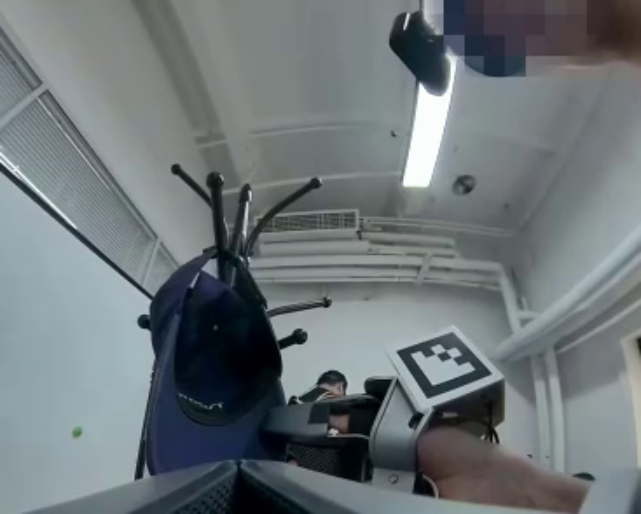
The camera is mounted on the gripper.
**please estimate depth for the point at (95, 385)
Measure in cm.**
49.1 centimeters.

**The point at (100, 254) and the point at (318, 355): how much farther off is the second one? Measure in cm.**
149.7 centimeters.

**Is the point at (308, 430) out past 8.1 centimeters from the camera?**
Yes.

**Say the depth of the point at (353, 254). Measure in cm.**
230.4 centimeters.

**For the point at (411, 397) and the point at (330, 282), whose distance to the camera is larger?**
The point at (330, 282).

